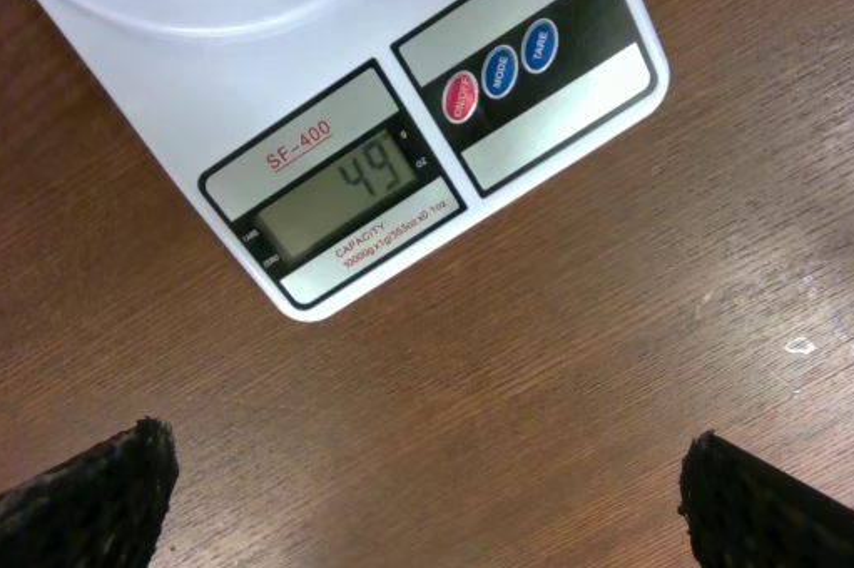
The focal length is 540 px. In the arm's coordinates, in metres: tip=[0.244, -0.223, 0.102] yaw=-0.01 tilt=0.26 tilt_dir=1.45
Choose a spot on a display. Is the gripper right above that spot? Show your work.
Display: pixel (361, 181)
Going straight down, the gripper lands at: (427, 297)
Gap right in the image ≈ -0.021 m
Gap up in the image ≈ 0.044 m
Image right, in the arm's axes = (cos(yaw), sin(yaw)) = (cos(-0.01), sin(-0.01)) = (1.000, -0.010)
Image up, in the arm's axes = (-sin(yaw), cos(yaw)) = (0.010, 1.000)
Move = gap right × image right + gap up × image up = -0.021 × (1.000, -0.010) + 0.044 × (0.010, 1.000) = (-0.021, 0.044) m
Goal = tip + move = (0.244, -0.223) + (-0.021, 0.044) = (0.223, -0.179) m
Length of the move = √((-0.021)² + 0.044²) = 0.049 m
Lined up (within 0.02 m)? 0.049 ≥ 0.02, so no
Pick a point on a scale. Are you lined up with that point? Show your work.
Scale: pixel (355, 101)
Going straight down, the gripper lands at: (427, 297)
Gap right in the image ≈ -0.023 m
Gap up in the image ≈ 0.069 m
Image right, in the arm's axes = (cos(yaw), sin(yaw)) = (cos(-0.01), sin(-0.01)) = (1.000, -0.010)
Image up, in the arm's axes = (-sin(yaw), cos(yaw)) = (0.010, 1.000)
Move = gap right × image right + gap up × image up = -0.023 × (1.000, -0.010) + 0.069 × (0.010, 1.000) = (-0.022, 0.069) m
Goal = tip + move = (0.244, -0.223) + (-0.022, 0.069) = (0.222, -0.154) m
Length of the move = √((-0.022)² + 0.069²) = 0.072 m
Lined up (within 0.02 m)? 0.072 ≥ 0.02, so no
